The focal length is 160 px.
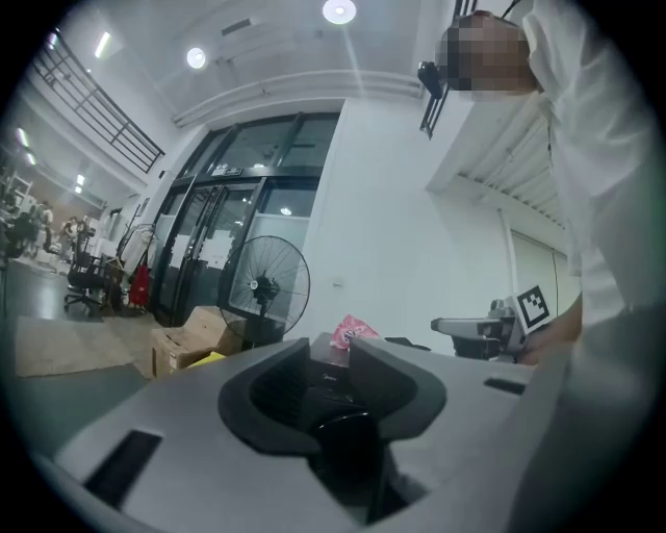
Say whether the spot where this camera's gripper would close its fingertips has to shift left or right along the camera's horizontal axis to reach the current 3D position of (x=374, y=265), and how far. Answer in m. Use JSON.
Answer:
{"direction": "right", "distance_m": 0.356}

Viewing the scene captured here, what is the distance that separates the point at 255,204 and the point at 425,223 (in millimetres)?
2148

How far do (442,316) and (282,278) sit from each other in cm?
157.3

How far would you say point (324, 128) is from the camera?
2571 mm

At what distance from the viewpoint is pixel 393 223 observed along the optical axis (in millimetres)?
1478

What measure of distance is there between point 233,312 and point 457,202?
299.5 centimetres

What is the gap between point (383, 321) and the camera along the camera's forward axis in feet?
4.19

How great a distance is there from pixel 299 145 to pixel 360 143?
1384mm

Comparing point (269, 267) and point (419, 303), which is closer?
point (419, 303)

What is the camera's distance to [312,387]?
0.47m

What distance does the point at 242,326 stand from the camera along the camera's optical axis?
1.33 metres

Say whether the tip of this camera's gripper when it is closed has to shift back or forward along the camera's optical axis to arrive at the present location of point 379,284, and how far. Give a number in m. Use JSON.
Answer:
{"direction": "forward", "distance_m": 1.240}

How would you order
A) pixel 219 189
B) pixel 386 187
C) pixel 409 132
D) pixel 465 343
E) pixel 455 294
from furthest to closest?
pixel 219 189
pixel 409 132
pixel 386 187
pixel 455 294
pixel 465 343

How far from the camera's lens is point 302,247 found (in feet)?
6.07

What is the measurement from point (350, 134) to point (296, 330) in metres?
2.53

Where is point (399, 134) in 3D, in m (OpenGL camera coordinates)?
(0.948, 1.882, -1.808)

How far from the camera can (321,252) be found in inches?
57.10

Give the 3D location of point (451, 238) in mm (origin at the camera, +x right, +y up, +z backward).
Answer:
(1226, 261, -1411)

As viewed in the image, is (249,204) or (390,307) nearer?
(390,307)

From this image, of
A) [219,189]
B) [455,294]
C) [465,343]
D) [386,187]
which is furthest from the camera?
[219,189]

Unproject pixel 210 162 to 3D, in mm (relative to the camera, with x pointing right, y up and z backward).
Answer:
(-2681, 2201, -2543)

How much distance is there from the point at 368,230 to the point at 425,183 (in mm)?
935

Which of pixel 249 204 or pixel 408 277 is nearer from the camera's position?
pixel 408 277

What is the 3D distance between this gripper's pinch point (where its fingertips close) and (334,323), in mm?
1275

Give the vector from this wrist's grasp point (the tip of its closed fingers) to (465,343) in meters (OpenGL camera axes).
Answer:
(0.218, -0.083, -0.095)

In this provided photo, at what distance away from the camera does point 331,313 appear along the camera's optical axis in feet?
4.33

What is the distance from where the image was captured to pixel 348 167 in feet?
5.51
